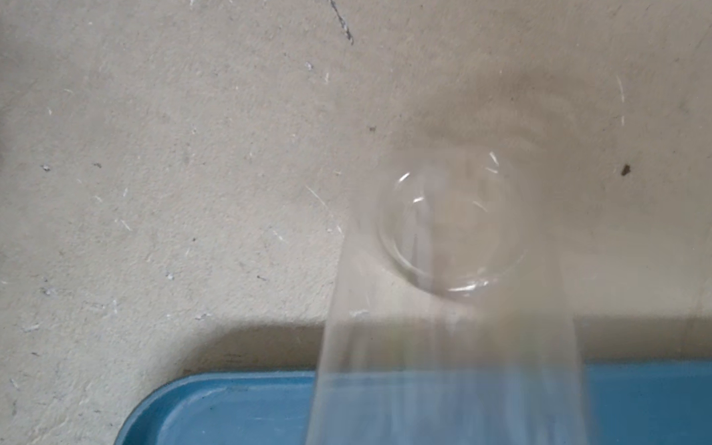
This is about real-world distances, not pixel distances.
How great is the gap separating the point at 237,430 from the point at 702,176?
0.654 feet

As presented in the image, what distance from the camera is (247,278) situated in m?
0.18

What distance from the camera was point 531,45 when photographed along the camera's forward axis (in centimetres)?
16.4

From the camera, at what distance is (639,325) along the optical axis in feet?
0.51

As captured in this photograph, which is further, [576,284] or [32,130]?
[32,130]

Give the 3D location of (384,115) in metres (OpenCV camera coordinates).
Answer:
(0.012, -0.036, 0.171)

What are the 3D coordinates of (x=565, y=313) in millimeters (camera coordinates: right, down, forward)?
(81, 33, 160)

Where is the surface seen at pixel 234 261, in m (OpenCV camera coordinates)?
(-0.042, 0.014, 0.177)

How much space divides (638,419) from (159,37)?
22.0 centimetres

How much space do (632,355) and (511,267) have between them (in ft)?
0.20

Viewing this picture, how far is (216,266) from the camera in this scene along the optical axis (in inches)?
7.01

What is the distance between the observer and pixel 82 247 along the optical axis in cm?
18.4

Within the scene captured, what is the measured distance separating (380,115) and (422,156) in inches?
0.82

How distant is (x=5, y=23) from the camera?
188mm

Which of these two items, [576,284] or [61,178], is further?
[61,178]

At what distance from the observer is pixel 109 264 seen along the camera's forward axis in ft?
0.60

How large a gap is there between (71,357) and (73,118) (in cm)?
7.9

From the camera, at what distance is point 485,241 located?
16.5cm

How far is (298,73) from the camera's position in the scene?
17.5 centimetres

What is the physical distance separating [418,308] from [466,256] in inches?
1.02
